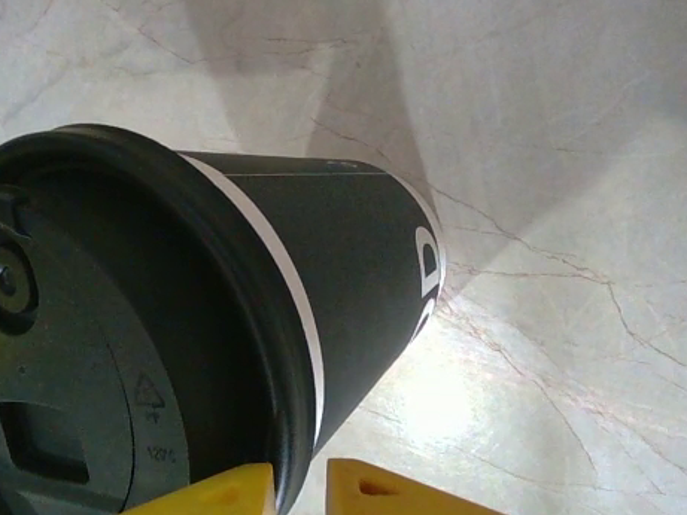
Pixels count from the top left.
(1) For this image, is the camera closer to pixel [230, 313] or not, when compared with pixel [362, 179]?
Solution: Yes.
(2) Which is nearer to the camera, would you say: pixel [325, 234] or pixel [510, 34]?
Solution: Pixel [325, 234].
(3) Which sits further from the lens, pixel [584, 241] or the cup located at [327, 271]?
Solution: Pixel [584, 241].
(4) distance from camera to pixel [5, 295]?
Solution: Approximately 93 millimeters.
